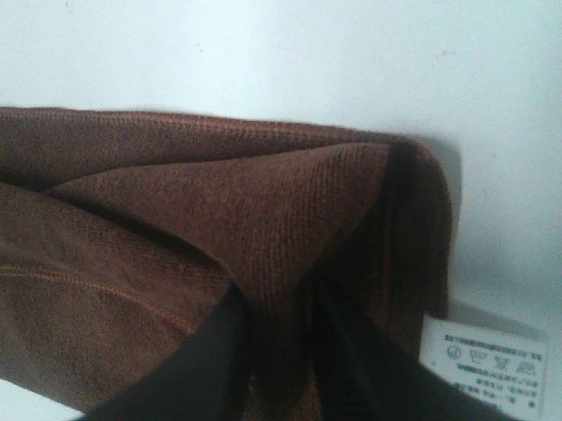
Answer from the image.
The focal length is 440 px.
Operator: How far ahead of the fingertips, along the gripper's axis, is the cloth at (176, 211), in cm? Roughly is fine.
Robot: It's 2 cm.
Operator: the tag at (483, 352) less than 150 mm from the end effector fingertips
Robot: Yes
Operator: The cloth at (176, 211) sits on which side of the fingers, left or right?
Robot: Going by the photo, left.
